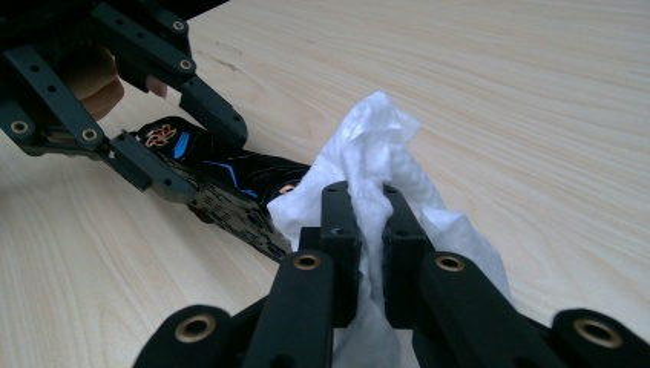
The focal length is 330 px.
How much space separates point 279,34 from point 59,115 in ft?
0.979

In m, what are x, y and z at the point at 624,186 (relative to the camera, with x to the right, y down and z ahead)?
(0.160, 0.001, 0.176)

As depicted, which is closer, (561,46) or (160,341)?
(160,341)

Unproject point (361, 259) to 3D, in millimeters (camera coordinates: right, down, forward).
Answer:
(9, 19, 83)

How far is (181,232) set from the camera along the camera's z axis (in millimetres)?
209

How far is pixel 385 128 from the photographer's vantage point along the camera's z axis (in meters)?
0.102

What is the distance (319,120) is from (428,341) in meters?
0.215

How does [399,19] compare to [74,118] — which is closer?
[74,118]

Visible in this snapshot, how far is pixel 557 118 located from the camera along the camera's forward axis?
0.719 feet

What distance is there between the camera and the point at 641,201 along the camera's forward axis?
0.554ft

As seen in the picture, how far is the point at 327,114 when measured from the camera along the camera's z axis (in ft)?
0.875

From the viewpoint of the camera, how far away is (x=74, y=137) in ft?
0.458

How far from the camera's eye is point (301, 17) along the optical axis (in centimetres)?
41.6

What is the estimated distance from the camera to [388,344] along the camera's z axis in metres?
0.080

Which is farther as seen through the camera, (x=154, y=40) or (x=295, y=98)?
(x=295, y=98)

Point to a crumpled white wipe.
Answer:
(368, 138)

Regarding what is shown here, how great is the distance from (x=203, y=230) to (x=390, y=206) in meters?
0.152

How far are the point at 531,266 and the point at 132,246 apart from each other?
224mm
